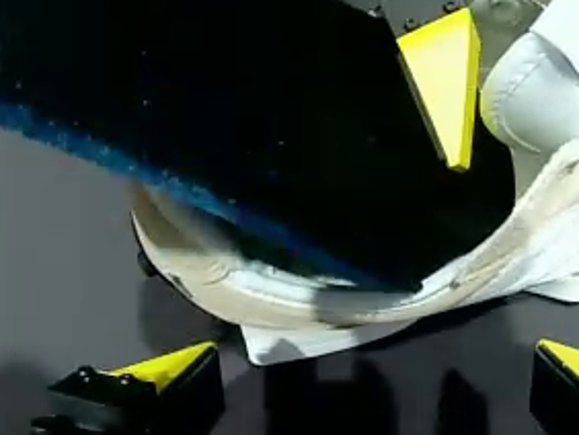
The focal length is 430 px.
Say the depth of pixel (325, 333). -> Approximately 17.7 centimetres
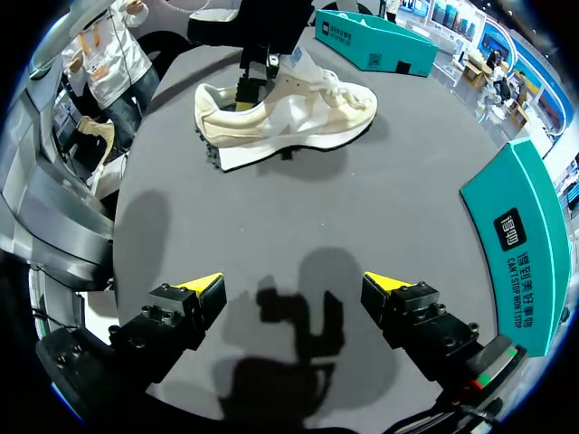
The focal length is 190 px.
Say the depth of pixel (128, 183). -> Approximately 27.2 centimetres
